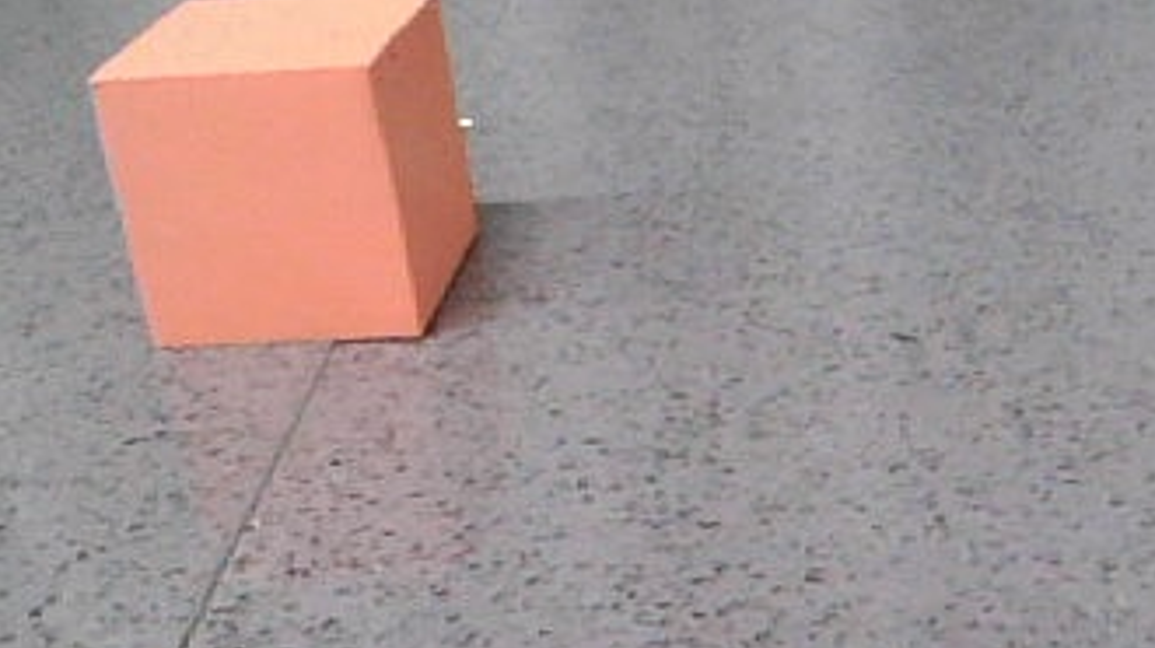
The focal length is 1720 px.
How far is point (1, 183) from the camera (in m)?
0.49
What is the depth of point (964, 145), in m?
0.46
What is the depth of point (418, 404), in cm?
35.2
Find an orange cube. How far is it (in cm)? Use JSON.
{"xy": [288, 166], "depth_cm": 36.3}
